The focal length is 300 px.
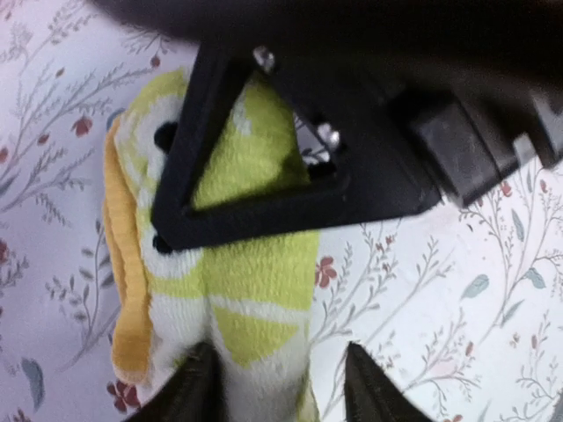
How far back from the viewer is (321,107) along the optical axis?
50 millimetres

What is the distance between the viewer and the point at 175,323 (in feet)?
0.281

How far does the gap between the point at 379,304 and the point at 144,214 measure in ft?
0.352

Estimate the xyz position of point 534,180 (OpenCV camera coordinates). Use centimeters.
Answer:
(19.4, -2.0, 17.0)

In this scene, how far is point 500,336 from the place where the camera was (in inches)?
5.32

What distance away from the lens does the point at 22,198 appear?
112 millimetres

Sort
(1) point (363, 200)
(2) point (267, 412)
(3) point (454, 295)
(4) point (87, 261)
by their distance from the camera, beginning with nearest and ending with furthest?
(1) point (363, 200) < (2) point (267, 412) < (4) point (87, 261) < (3) point (454, 295)

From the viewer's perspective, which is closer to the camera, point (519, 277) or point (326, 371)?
point (326, 371)

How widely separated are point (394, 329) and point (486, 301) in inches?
2.61

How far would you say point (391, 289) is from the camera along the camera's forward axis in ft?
0.432

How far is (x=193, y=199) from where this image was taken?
0.077m

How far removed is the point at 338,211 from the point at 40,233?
13.5 cm

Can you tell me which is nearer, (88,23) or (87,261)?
(87,261)

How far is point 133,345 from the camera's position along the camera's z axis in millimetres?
95

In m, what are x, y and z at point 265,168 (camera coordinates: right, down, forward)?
(-0.003, -0.010, 0.075)

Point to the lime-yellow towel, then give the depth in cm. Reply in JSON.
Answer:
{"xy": [256, 291], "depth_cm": 7.7}

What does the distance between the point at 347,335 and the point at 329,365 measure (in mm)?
16

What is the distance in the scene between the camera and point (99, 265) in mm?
113
